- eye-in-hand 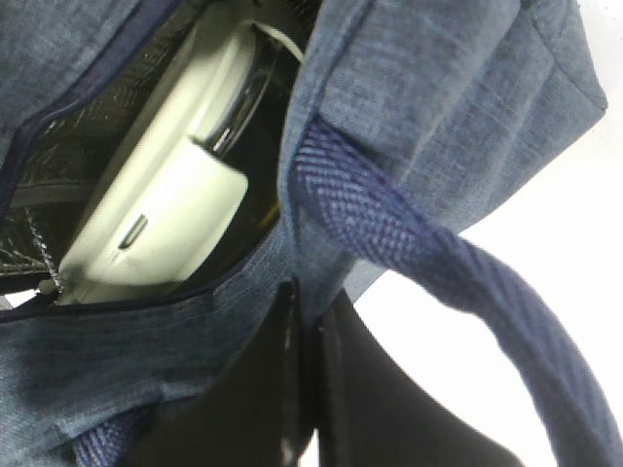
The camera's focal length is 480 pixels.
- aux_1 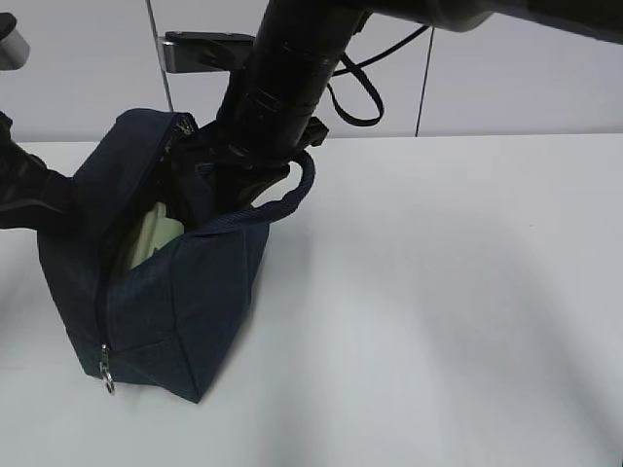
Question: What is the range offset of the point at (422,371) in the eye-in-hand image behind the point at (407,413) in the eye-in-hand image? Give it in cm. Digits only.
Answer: 21.4

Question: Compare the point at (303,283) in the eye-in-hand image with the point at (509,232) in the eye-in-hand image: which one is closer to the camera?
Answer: point at (303,283) in the eye-in-hand image

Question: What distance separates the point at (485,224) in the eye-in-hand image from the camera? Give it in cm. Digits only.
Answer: 26.5

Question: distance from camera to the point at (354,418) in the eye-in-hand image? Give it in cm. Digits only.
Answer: 6.6

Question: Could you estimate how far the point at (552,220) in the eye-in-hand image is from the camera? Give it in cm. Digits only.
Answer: 25.4

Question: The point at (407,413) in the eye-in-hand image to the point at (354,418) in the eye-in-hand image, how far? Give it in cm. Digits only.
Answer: 0.8

